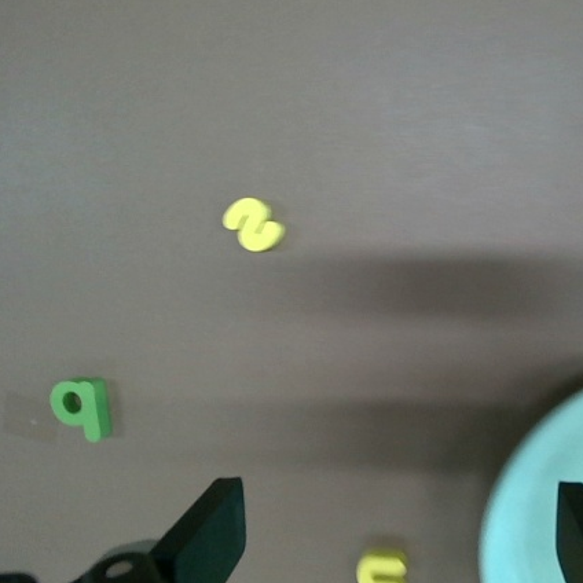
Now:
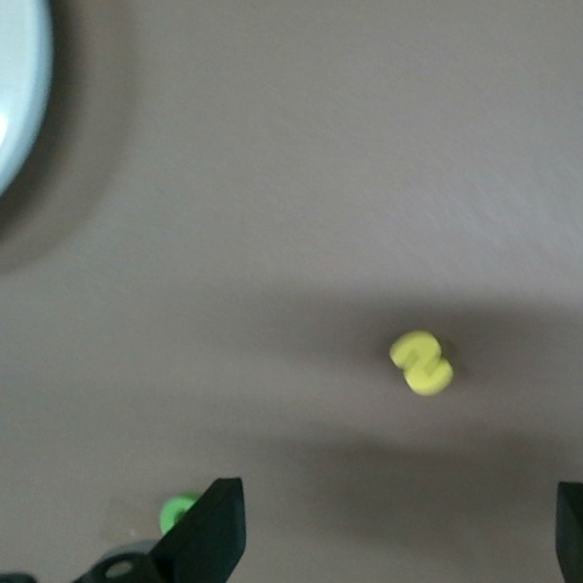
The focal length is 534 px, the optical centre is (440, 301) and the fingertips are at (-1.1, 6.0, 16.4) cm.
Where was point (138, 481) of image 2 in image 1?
[26, 375]
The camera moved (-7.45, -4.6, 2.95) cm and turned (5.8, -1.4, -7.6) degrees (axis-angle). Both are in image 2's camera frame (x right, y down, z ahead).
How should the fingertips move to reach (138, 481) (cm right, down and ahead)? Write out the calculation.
Same point in image 1: (26, 375)
Lens distortion: small
Corrected for the turn = (26, 375) rotated by (-5.8, 1.4, 7.6) degrees = (31, 374)
Shift in x = 31 - 138 = -107 px
Pixels from centre = 31 - 440 = -409 px
Depth = (focal length * move right - pixels from centre * move ahead) / shift = (534 * (-7.45) - (-409) * 2.95) / (-107) = (-3978.3 - (-1206.55)) / (-107) = -2771.75 / (-107) = 25.9 cm
Right of the camera: about -14.9 cm
Down from the camera: about 8.8 cm
From the fingertips = (right, down, depth) - fingertips = (-14.9, 8.8, 25.9) - (-1.1, 6.0, 16.4) = (-13.8, 2.8, 9.5) cm
Between the fingers? no
